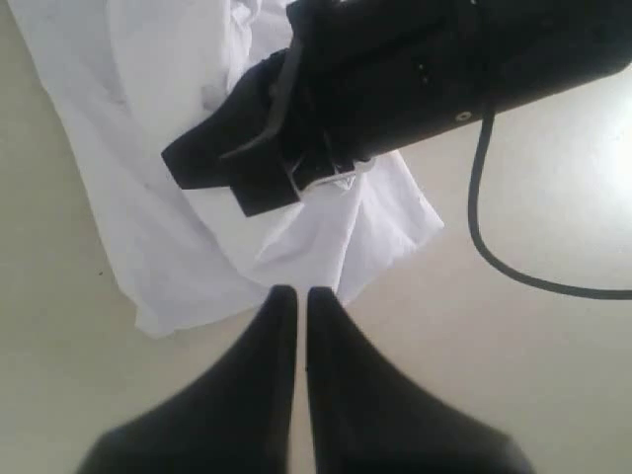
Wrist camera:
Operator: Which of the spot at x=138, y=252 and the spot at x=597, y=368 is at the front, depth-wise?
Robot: the spot at x=138, y=252
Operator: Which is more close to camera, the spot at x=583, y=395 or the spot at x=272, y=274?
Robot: the spot at x=272, y=274
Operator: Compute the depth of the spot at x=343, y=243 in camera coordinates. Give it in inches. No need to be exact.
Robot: 13 inches
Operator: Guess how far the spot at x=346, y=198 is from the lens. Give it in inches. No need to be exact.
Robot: 14 inches
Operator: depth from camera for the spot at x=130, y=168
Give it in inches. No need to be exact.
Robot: 12 inches
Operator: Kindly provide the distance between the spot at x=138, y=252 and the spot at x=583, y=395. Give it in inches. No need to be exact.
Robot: 14 inches
